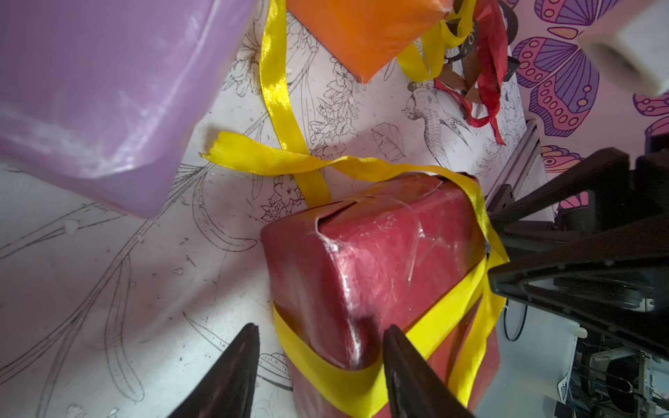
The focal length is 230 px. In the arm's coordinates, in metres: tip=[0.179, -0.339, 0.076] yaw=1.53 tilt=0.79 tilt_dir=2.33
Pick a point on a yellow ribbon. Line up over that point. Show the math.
Yellow ribbon: at (235, 151)
Going straight down, the gripper lands at: (323, 337)
Error right in the picture ≈ -0.020 m
Error up in the picture ≈ 0.082 m
Picture right, in the arm's axes = (cos(yaw), sin(yaw)) = (cos(1.53), sin(1.53)) = (0.041, 0.999)
Picture up, in the arm's axes = (-sin(yaw), cos(yaw)) = (-0.999, 0.041)
Move = error right × picture right + error up × picture up = -0.020 × (0.041, 0.999) + 0.082 × (-0.999, 0.041) = (-0.083, -0.017) m
Target = tip + move = (0.179, -0.339) + (-0.083, -0.017) = (0.096, -0.356) m
Length of the move = √((-0.083)² + (-0.017)²) = 0.085 m
Lined up to begin with (within 0.02 m)? 0.085 ≥ 0.02, so no
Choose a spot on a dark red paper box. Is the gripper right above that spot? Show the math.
Dark red paper box: at (370, 256)
Going straight down, the gripper lands at: (323, 337)
Error right in the picture ≈ 0.016 m
Error up in the picture ≈ 0.031 m
Picture right, in the arm's axes = (cos(yaw), sin(yaw)) = (cos(1.53), sin(1.53)) = (0.041, 0.999)
Picture up, in the arm's axes = (-sin(yaw), cos(yaw)) = (-0.999, 0.041)
Move = error right × picture right + error up × picture up = 0.016 × (0.041, 0.999) + 0.031 × (-0.999, 0.041) = (-0.030, 0.017) m
Target = tip + move = (0.179, -0.339) + (-0.030, 0.017) = (0.149, -0.322) m
Length of the move = √((-0.030)² + 0.017²) = 0.034 m
Lined up (within 0.02 m)? 0.034 ≥ 0.02, so no
